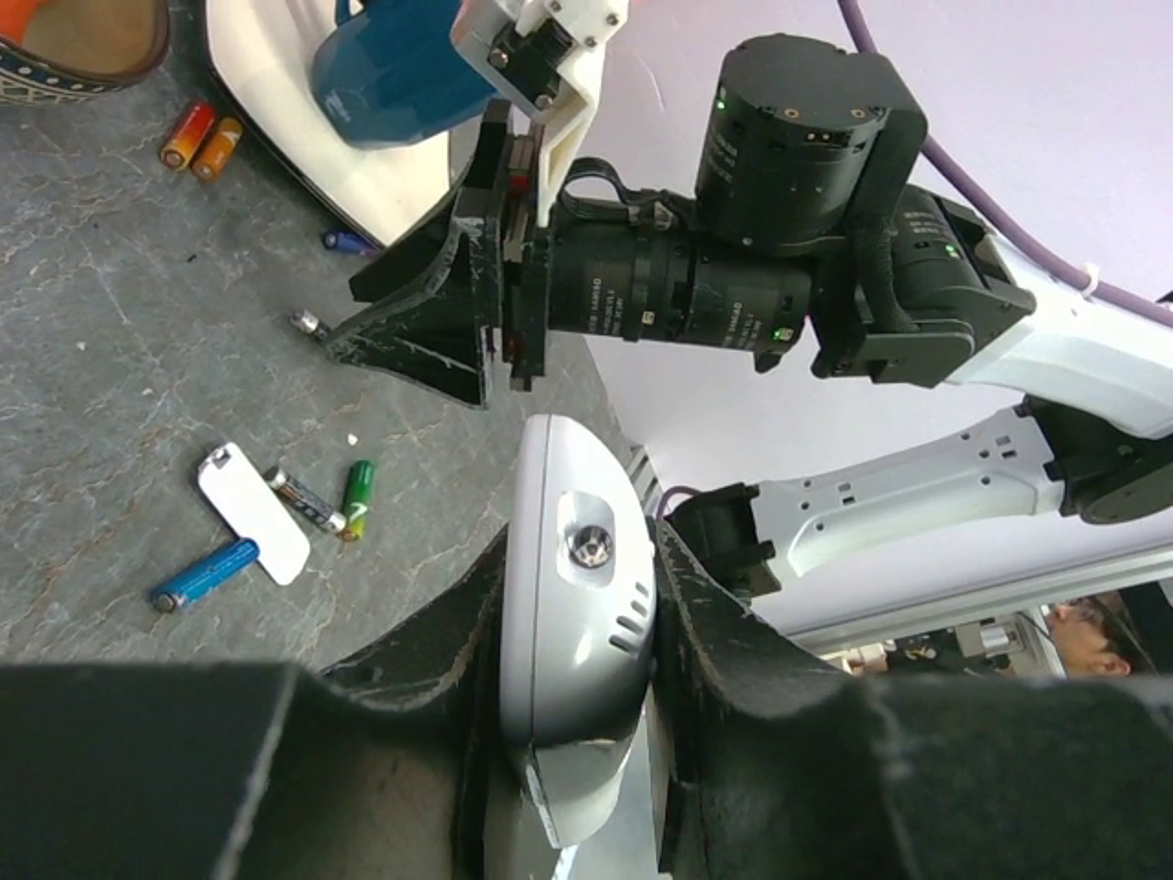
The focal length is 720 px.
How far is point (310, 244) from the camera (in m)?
0.388
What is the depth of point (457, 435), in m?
0.468
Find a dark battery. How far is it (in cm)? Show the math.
Location: (290, 490)
Edge pixels: (267, 473), (341, 529)
Apparent size = √((341 - 267)² + (529 - 473)²) = 93 px
Real size ≈ 4.1 cm
Distance = focal length × real size / apparent size = 720 × 4.1 / 93 = 31.7 cm
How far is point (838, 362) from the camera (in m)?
0.299
